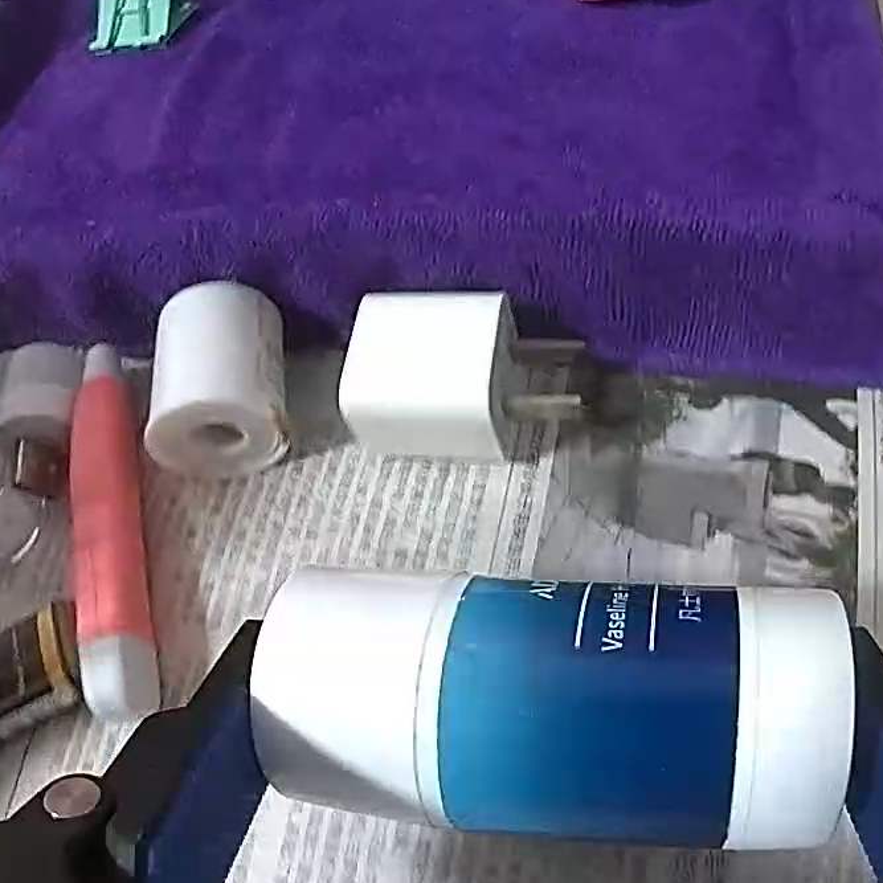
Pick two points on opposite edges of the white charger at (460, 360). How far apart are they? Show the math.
True size: about 3.1 cm
Opposite edges: (460, 293), (460, 458)
Apparent size = 458 - 293 = 165 px
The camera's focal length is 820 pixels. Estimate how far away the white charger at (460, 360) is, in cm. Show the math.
Distance from the camera = focal length * true size / apparent size = 820 * 3.1 / 165 = 15.4 cm
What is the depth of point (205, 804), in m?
0.076
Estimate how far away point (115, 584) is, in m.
0.140
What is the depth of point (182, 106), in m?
0.233
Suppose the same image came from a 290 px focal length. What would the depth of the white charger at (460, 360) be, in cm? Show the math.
Distance from the camera = focal length * true size / apparent size = 290 * 3.1 / 165 = 5.4 cm
